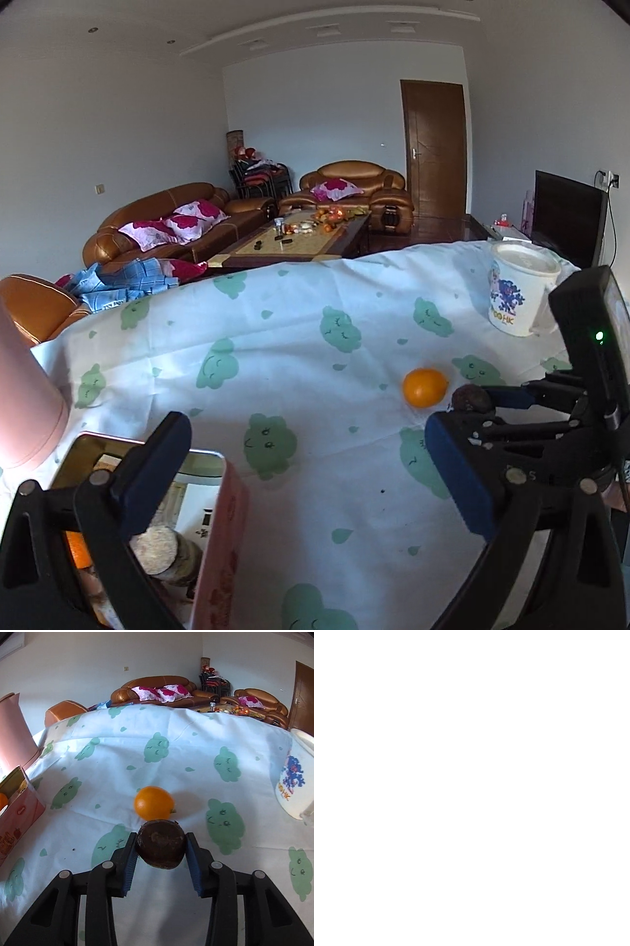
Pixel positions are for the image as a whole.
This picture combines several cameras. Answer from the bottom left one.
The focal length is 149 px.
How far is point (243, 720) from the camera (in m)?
0.214
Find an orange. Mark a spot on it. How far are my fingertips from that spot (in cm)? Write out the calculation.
Where the fingertips would meet: pixel (162, 839), depth ≈ 12.9 cm
Orange: pixel (153, 803), depth ≈ 13.6 cm
Ahead = object depth - fingertip depth = 13.6 - 12.9 = 0.7 cm
Right of the fingertips ≈ -0.8 cm
Down from the fingertips ≈ -3.2 cm
Straight-line distance = sqrt(ahead^2 + right^2 + down^2) = sqrt(0.7^2 + (-0.8)^2 + (-3.2)^2) = 3.4 cm
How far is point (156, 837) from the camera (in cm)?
10.5
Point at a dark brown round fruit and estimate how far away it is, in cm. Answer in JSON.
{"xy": [161, 845], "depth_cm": 10.2}
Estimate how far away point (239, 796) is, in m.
0.170
